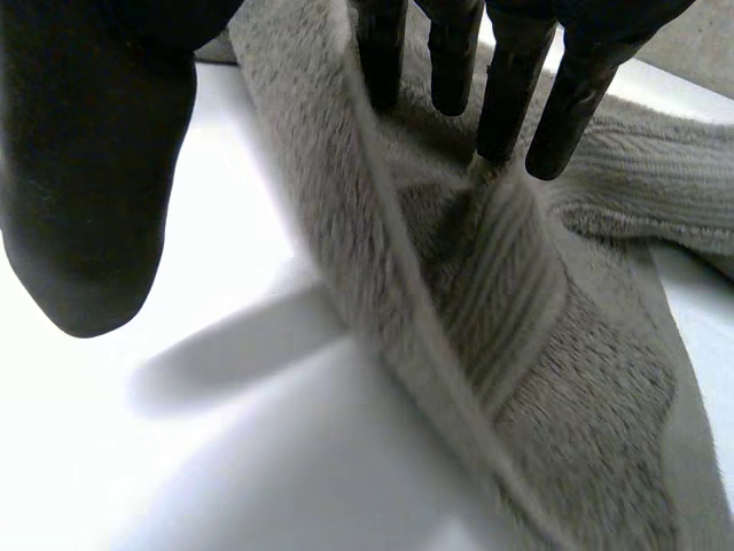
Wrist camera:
Is it more than 80 cm from the camera to point <690, 107>?

No.

Is it more than 30 cm from the camera to point <673, 48>?

Yes.

Is it more than 94 cm from the camera to point <715, 43>?

No.

Is it more than 90 cm from the camera to point <705, 102>?

No.

Q: distance between point <715, 43> and point <673, 48>?

4.3 cm.

How far is it from point <690, 107> over to point <705, 102>?

3.4 cm.

